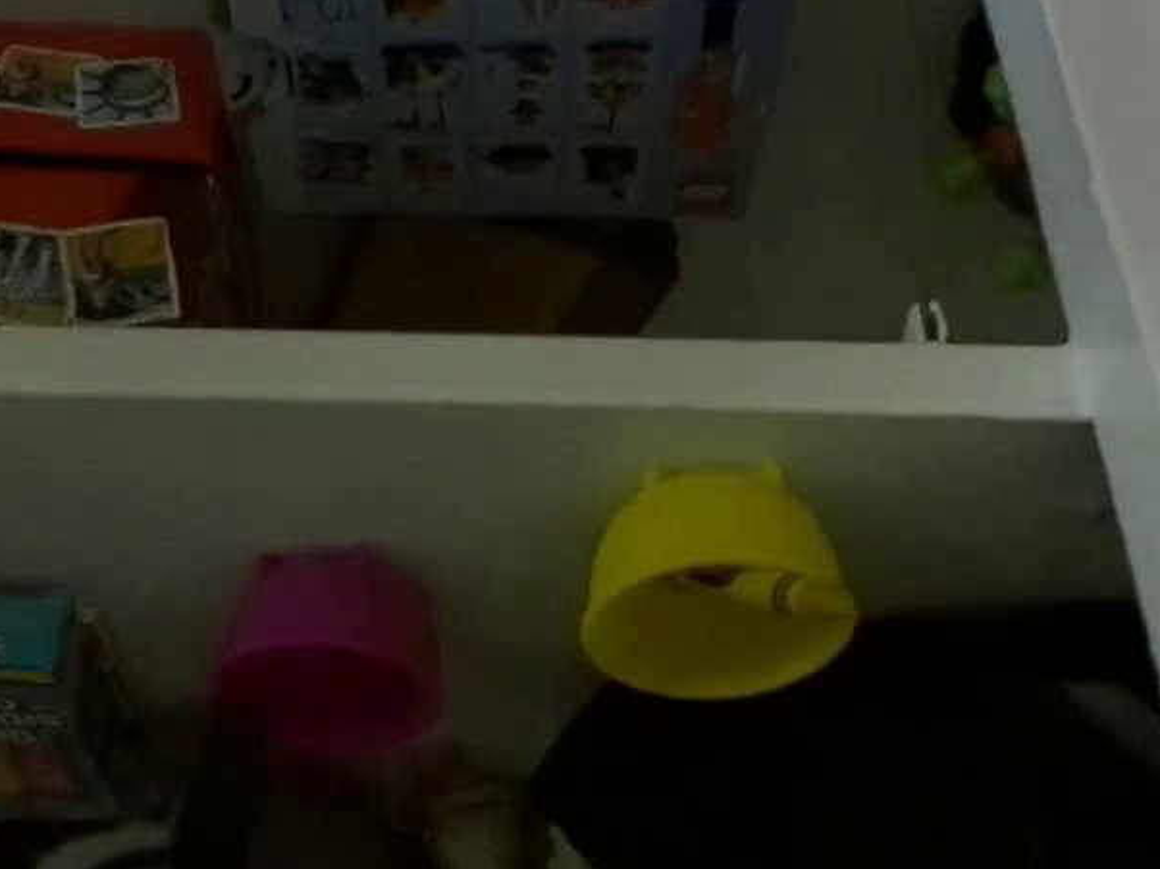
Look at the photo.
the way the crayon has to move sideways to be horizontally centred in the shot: left.
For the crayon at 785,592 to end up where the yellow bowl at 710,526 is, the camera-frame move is 1.5 centimetres left, 1.4 centimetres up and 0.5 centimetres forward.
